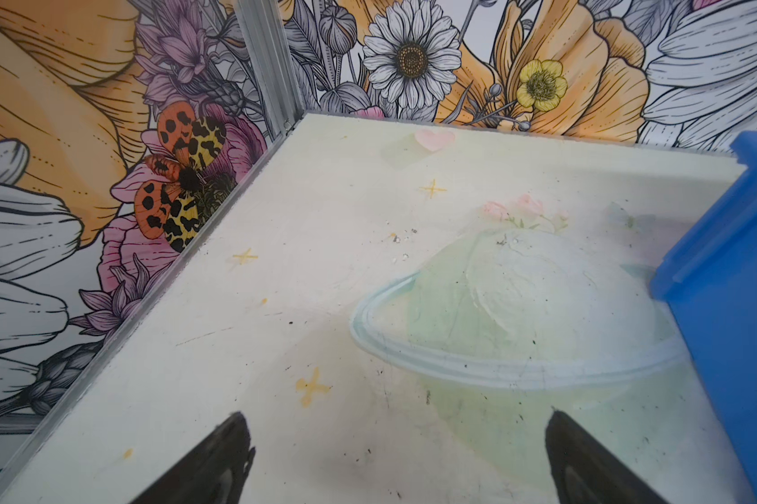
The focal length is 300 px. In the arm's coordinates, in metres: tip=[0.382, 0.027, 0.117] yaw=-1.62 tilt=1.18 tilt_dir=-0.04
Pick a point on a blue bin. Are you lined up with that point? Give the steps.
Blue bin: at (747, 281)
Where the gripper would land if lowered straight down: (403, 484)
Offset right in the image ≈ 0.199 m
Offset up in the image ≈ 0.079 m
Image right, in the arm's axes = (cos(yaw), sin(yaw)) = (cos(-1.62), sin(-1.62)) = (-0.049, -0.999)
Image up, in the arm's axes = (-sin(yaw), cos(yaw)) = (0.999, -0.049)
Move = offset right * image right + offset up * image up = 0.199 * (-0.049, -0.999) + 0.079 * (0.999, -0.049) = (0.069, -0.203) m
Goal = tip + move = (0.382, 0.027) + (0.069, -0.203) = (0.451, -0.176) m
Length of the move = sqrt(0.069^2 + (-0.203)^2) = 0.214 m
Lined up (within 0.02 m)? 0.214 >= 0.02, so no
